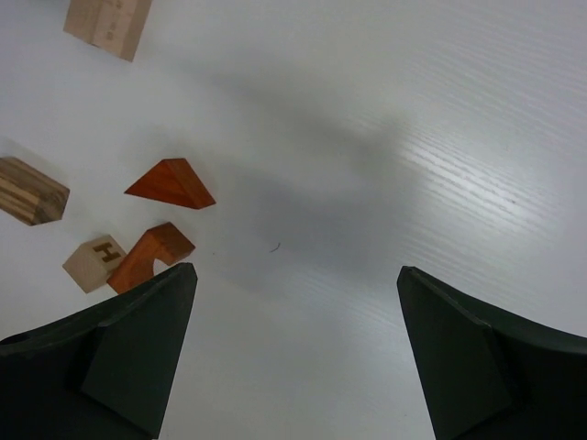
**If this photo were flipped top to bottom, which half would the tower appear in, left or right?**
left

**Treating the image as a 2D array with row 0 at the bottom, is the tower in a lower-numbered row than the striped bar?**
no

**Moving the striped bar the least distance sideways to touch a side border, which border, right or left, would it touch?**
left

